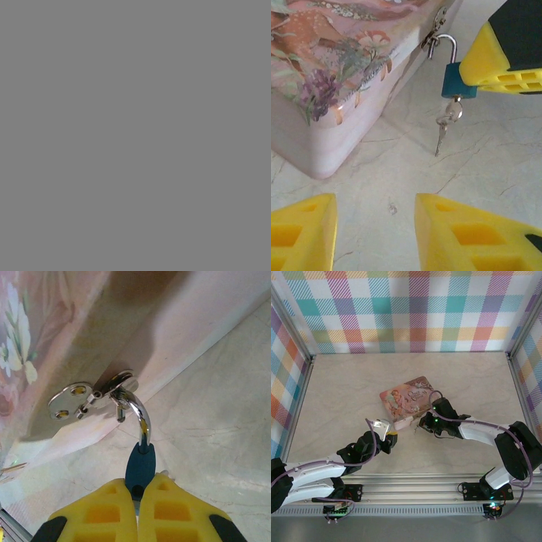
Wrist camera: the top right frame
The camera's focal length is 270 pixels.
what's the side-to-side gap from the fingers to the key located at (441, 132)
(Unit: cm) -> right 5.3
Are the gripper fingertips closer than 30 cm to the pink floral tin box located at (294, 20)? -> Yes.
How far in front of the tool tip does the key located at (441, 132) sit along the tool axis, ignoring sideways offset (cm)? -> 11.6
